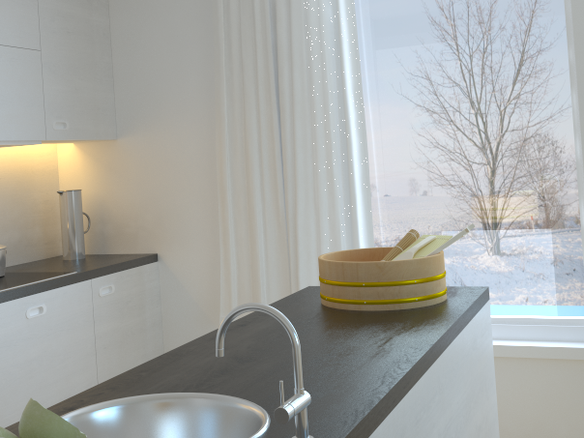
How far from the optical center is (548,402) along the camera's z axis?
12.3 feet

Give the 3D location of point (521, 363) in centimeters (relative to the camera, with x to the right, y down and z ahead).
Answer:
(97, 61, 379)

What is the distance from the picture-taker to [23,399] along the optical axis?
11.1ft

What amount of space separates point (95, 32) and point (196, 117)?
69 centimetres

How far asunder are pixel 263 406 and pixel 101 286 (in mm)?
2459

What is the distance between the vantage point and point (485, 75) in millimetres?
3812

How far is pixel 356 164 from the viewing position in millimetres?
3900

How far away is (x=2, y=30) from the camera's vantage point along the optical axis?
3583 mm

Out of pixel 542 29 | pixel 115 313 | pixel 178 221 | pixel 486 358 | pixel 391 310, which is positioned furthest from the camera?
pixel 178 221

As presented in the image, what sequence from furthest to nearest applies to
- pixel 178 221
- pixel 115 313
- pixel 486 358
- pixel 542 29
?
pixel 178 221
pixel 115 313
pixel 542 29
pixel 486 358

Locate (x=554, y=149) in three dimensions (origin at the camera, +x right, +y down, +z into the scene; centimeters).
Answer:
(112, -30, 374)

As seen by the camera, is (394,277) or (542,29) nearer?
(394,277)

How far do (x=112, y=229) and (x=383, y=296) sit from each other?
235 centimetres

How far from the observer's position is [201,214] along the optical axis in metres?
4.28

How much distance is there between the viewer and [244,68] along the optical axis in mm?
4043

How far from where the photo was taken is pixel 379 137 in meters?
4.01

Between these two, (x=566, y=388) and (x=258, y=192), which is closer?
(x=566, y=388)

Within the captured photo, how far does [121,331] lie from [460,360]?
84.9 inches

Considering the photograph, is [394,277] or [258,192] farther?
[258,192]

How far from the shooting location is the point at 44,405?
11.5ft

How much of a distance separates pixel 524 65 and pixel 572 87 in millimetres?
221

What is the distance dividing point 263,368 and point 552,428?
2290 mm

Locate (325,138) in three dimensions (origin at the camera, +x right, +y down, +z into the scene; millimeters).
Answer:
(152, -367, 3914)
